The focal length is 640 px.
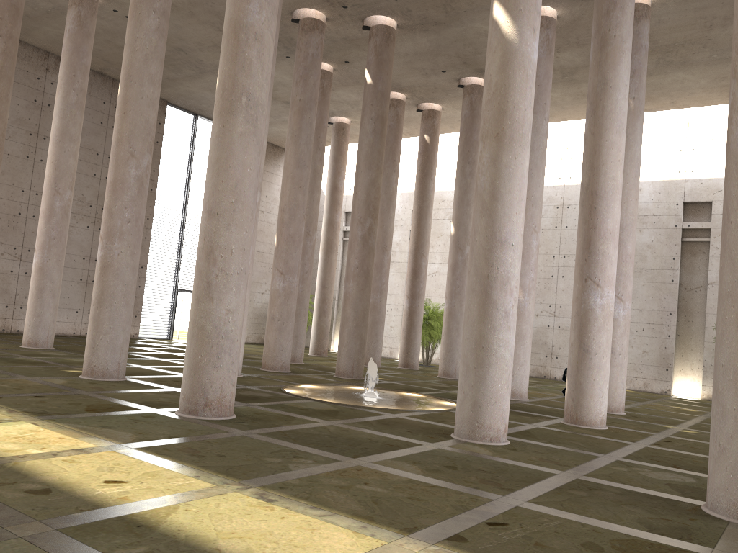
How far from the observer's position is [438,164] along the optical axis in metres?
30.9

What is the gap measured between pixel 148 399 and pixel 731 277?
8.59 metres

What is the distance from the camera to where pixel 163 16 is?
43.0 ft

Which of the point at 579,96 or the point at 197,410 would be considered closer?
the point at 197,410

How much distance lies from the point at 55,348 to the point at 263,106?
12289 millimetres

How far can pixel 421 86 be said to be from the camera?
23.6 metres

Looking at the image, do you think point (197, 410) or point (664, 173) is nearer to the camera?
point (197, 410)

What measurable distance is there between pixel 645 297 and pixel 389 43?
1408cm

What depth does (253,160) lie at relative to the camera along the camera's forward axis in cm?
961

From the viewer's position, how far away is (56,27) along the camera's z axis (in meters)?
21.5

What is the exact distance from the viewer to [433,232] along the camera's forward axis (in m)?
30.6

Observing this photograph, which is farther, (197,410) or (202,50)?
(202,50)

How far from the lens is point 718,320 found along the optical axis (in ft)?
22.1

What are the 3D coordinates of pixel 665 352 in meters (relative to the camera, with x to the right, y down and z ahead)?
(11.21, 2.88, 24.17)

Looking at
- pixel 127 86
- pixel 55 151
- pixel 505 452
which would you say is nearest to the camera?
pixel 505 452

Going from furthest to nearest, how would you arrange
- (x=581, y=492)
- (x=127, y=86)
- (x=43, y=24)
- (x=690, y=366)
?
(x=690, y=366)
(x=43, y=24)
(x=127, y=86)
(x=581, y=492)

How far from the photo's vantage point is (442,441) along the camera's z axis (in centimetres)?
919

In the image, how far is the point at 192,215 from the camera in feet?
98.0

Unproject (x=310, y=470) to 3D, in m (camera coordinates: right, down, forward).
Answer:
(-0.61, 2.03, 6.68)

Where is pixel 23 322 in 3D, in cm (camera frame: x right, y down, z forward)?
(-1266, 170, 2341)

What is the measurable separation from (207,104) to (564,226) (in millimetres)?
16348

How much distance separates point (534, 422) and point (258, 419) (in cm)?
563

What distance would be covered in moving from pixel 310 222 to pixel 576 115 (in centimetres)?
1152
